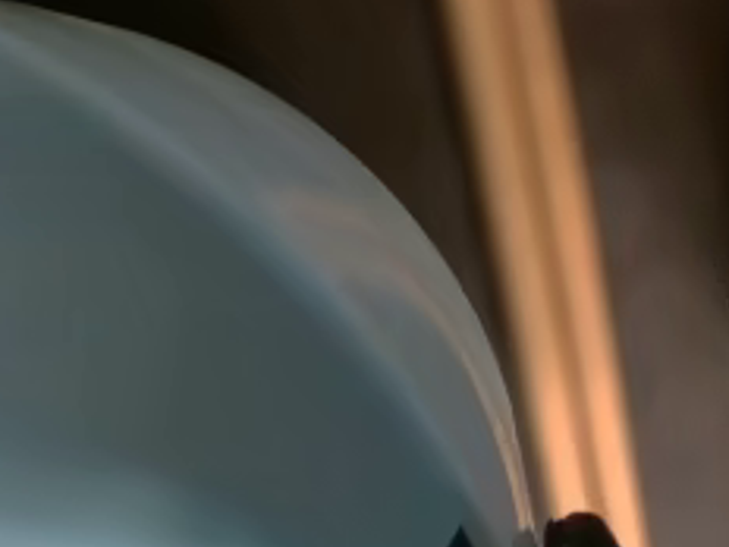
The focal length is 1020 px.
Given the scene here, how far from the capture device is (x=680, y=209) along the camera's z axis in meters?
0.16

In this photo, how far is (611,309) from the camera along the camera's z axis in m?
0.16

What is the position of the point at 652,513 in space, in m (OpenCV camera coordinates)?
(0.047, 0.039, 0.163)

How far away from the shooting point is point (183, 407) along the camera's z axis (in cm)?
13.7

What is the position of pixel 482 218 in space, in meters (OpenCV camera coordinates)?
(0.018, -0.008, 0.153)

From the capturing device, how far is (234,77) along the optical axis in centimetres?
14.3

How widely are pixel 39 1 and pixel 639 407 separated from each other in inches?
4.15

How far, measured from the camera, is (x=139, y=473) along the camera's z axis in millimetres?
140

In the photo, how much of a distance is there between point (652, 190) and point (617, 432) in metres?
0.04

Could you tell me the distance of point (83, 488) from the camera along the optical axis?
0.14 metres

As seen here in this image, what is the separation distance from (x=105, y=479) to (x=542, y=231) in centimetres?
7.0

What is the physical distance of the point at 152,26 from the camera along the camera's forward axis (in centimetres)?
14.1

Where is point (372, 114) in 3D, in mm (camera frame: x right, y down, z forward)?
(2, -23, 148)

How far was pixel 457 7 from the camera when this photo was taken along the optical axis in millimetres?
148

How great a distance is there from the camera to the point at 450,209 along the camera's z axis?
15.2 cm
